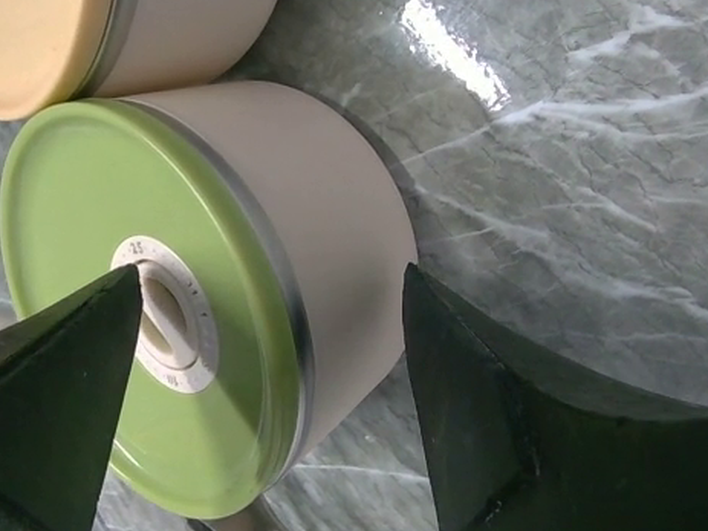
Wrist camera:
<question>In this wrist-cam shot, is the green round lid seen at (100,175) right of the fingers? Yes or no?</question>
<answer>no</answer>
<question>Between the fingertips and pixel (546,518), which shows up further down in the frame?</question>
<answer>pixel (546,518)</answer>
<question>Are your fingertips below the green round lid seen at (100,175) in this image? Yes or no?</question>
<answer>yes</answer>
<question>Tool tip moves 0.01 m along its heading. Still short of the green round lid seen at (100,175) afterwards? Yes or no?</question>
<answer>yes</answer>
